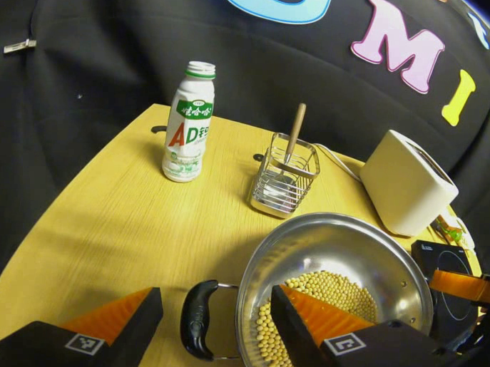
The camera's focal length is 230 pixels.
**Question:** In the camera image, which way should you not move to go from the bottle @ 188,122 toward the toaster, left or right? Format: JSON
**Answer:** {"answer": "left"}

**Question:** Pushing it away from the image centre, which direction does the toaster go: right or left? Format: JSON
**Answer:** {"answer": "right"}

